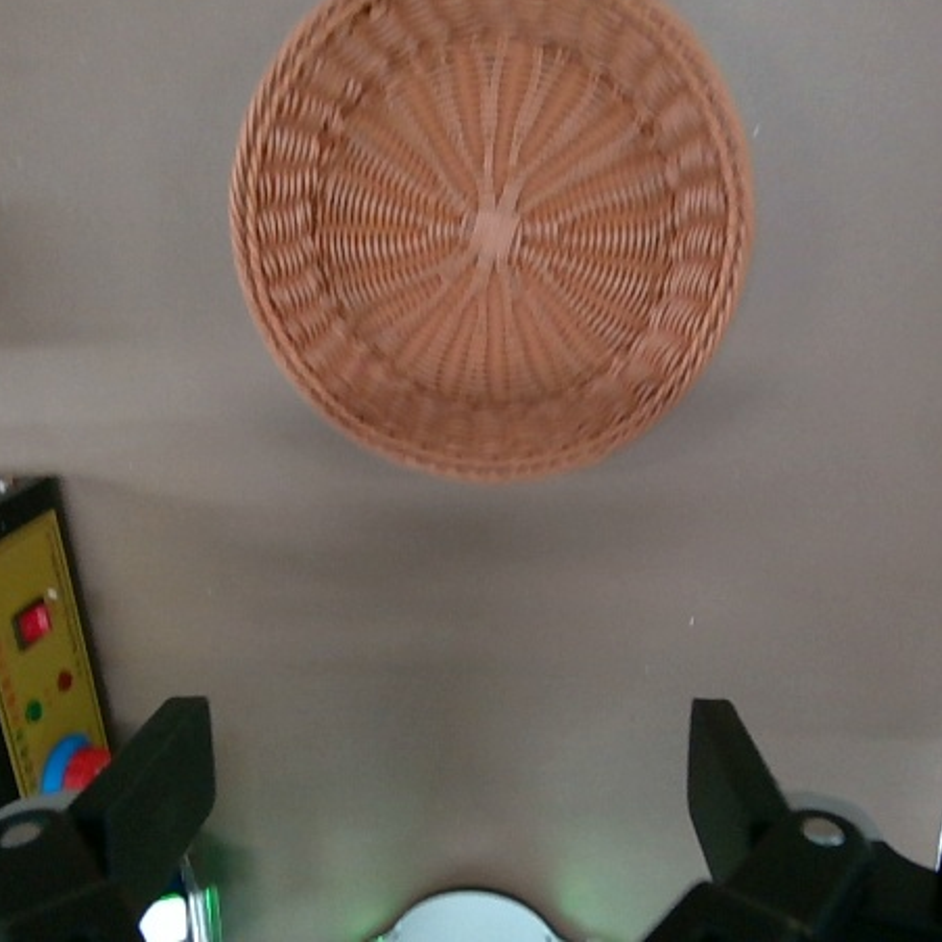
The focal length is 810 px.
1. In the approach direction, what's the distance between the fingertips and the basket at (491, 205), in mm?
Around 356 millimeters
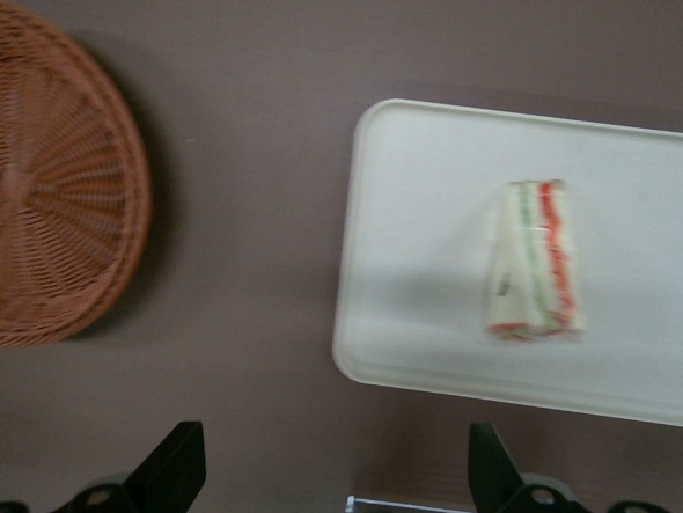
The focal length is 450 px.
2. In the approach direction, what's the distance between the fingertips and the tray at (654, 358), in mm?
Around 253 millimeters
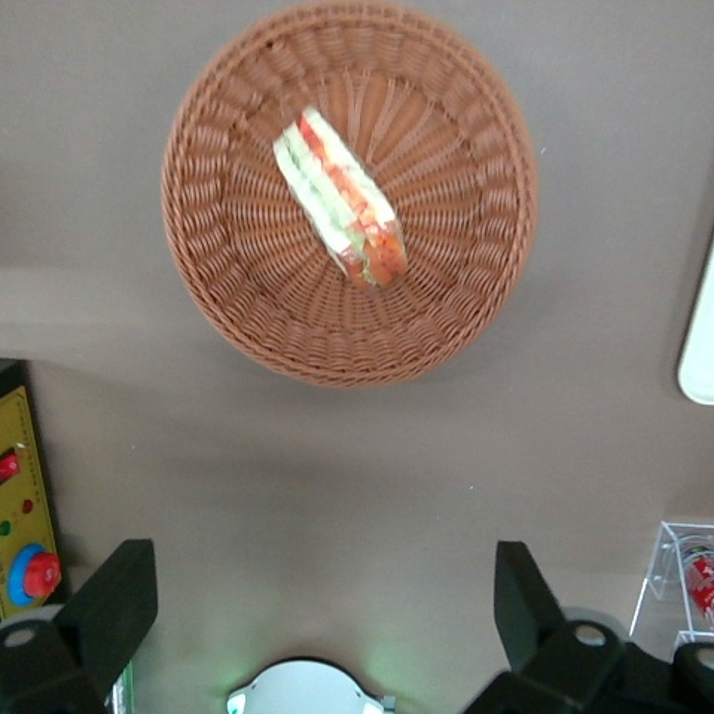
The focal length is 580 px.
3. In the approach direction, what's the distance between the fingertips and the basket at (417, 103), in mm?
Around 337 millimeters
